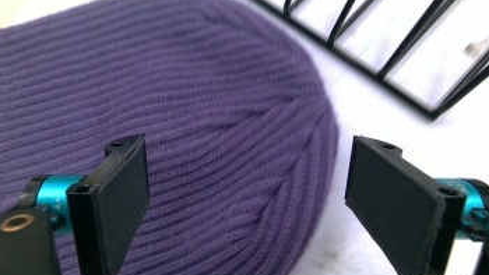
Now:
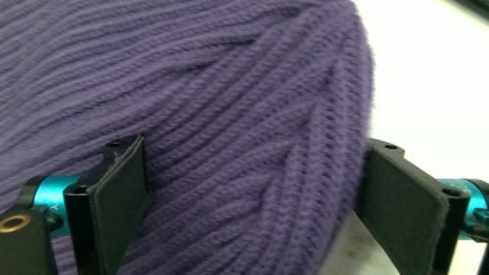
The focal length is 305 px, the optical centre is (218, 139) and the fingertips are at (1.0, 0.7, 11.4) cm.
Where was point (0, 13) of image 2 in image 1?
[99, 76]
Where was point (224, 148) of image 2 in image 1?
[240, 179]
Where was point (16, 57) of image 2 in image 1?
[106, 106]
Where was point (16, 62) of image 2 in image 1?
[106, 109]
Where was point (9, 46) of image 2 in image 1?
[102, 99]
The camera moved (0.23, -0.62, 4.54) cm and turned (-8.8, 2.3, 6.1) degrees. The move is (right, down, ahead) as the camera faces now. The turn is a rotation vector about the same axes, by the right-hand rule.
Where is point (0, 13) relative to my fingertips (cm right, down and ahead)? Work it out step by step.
Match in image 1: (99, 76)
Lens distortion: small
Corrected for the turn = (99, 76) rotated by (8.8, -2.3, -6.1) degrees = (70, 38)
Disparity in x = 70 − 0 = 70 px
Pixels from centre = 70 − 218 = -148 px
Depth = (focal length × move right − pixels from centre × move ahead) ÷ disparity = (305 × 0.23 − (-148) × 4.54) ÷ 70 = (70.15 − (-671.92)) ÷ 70 = 742.07 ÷ 70 = 10.6 cm
Right of the camera ≈ -7.7 cm
Down from the camera ≈ -4.5 cm
Offset = (right, down, depth) − fingertips = (-7.7, -4.5, 10.6) − (1.0, 0.7, 11.4) = (-8.7, -5.2, -0.8) cm
Between the fingers? no
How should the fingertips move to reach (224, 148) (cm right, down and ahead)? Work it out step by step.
Match in image 1: (240, 179)
Lens distortion: small
Corrected for the turn = (240, 179) rotated by (8.8, -2.3, -6.1) degrees = (229, 130)
Disparity in y = 130 − 148 = -18 px
Pixels from centre = 130 − 139 = -9 px
Depth = (focal length × move down − pixels from centre × move ahead) ÷ disparity = (305 × (-0.62) − (-9) × 4.54) ÷ (-18) = (-189.1 − (-40.86)) ÷ (-18) = -148.24 ÷ (-18) = 8.2 cm
Right of the camera = (x − centre x) × depth ÷ focal length = (224 − 218) × 8.2 ÷ 305 = 0.2 cm
Down from the camera = (y − centre y) × depth ÷ focal length = (148 − 139) × 8.2 ÷ 305 = 0.2 cm
Offset = (right, down, depth) − fingertips = (0.2, 0.2, 8.2) − (1.0, 0.7, 11.4) = (-0.8, -0.5, -3.2) cm
Between the fingers? maybe
